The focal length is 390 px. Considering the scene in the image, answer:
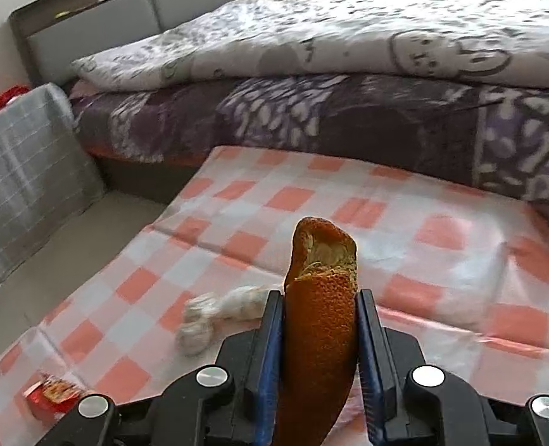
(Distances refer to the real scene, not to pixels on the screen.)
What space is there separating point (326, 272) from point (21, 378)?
0.53 meters

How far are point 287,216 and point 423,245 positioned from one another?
0.19 m

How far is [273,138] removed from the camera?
0.72m

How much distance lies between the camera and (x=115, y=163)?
1389 millimetres

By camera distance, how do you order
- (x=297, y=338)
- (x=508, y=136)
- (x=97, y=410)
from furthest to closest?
(x=508, y=136)
(x=297, y=338)
(x=97, y=410)

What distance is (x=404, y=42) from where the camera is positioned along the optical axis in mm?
587

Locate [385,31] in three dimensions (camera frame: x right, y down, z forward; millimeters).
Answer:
(194, -349, 628)

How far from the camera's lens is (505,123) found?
45.2 cm

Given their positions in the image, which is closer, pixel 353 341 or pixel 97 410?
pixel 97 410

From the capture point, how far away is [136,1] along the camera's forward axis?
177.5 cm

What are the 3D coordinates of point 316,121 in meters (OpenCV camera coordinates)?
(0.071, -0.173, 0.650)

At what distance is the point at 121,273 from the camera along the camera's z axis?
558 millimetres

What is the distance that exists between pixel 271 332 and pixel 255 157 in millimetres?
637

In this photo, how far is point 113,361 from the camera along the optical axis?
42.3cm

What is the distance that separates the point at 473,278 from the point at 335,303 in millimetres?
315

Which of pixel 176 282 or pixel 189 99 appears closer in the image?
pixel 176 282

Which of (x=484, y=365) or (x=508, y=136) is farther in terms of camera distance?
(x=508, y=136)

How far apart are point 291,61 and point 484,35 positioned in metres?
0.39

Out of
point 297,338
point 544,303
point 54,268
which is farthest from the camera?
point 54,268

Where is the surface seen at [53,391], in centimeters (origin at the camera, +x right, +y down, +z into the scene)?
(-24.3, 18.0, 34.5)

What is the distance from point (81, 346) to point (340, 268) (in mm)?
462

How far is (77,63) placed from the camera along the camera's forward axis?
58.63 inches

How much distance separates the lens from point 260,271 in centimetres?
47.6
